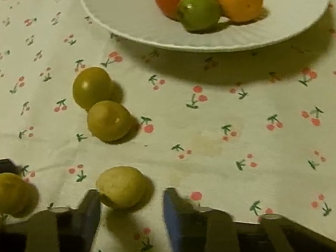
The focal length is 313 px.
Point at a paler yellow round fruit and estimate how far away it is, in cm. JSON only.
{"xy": [122, 187], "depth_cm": 16.8}
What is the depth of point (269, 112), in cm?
19.3
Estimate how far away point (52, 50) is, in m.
0.265
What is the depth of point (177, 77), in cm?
22.5
